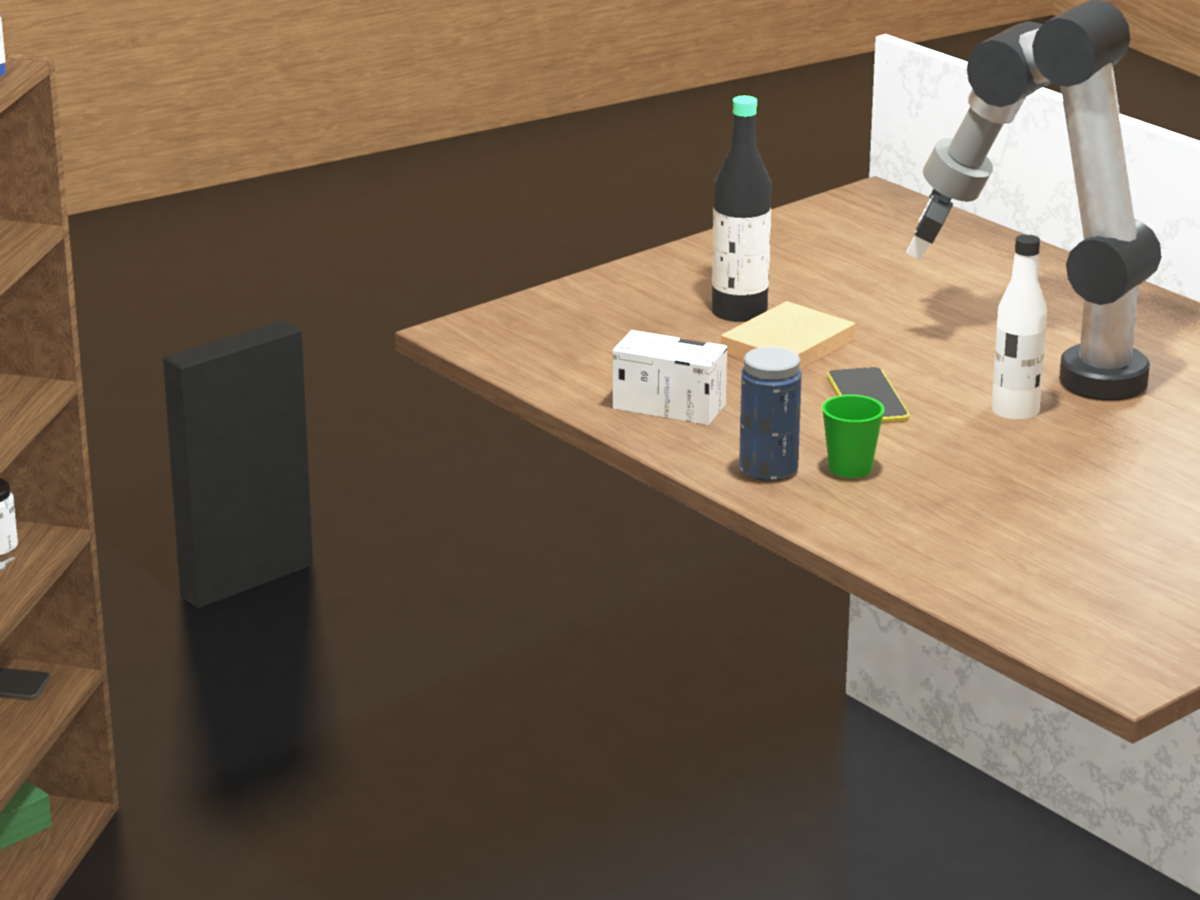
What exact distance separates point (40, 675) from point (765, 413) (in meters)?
1.425

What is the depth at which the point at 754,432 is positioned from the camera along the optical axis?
342.9 centimetres

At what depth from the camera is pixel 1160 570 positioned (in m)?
3.261

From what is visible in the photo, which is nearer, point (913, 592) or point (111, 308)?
point (913, 592)

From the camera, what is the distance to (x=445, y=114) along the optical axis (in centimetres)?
711.9

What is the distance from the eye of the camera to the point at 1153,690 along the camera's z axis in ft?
9.933

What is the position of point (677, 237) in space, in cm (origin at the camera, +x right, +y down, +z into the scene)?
(17.6, -48.4, 656.9)

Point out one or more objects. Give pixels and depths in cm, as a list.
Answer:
- cup (851, 433): 343.1 cm
- phone (870, 388): 367.3 cm

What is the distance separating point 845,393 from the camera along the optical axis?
3.659 metres

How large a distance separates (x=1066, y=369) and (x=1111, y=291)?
0.132 m

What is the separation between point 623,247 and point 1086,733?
2424mm

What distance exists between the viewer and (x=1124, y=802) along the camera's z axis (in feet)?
14.253

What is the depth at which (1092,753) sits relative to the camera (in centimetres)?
436.7

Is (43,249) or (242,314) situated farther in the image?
(242,314)

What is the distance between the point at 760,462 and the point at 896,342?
0.455 metres

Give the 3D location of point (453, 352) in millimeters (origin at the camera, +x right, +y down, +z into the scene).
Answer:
(-192, -128, 3789)

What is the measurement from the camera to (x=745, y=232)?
3.820 m
